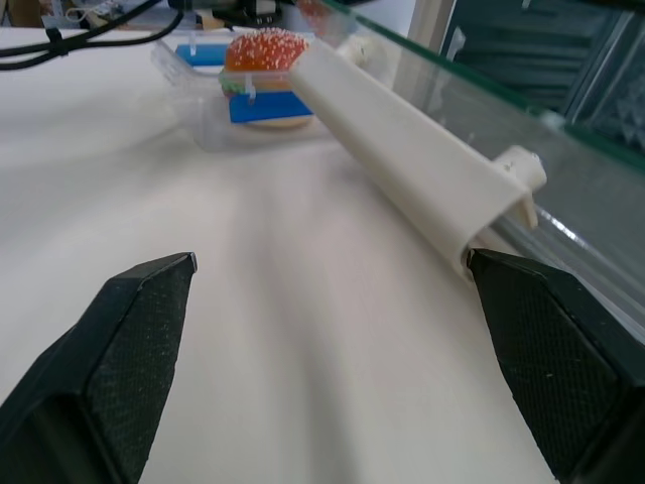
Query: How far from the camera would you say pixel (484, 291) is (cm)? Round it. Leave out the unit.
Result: 9
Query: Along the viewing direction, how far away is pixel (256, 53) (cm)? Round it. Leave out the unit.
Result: 35
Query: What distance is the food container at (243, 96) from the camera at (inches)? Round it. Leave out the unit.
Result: 12
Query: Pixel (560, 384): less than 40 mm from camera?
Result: No.
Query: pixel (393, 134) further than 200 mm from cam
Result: No.
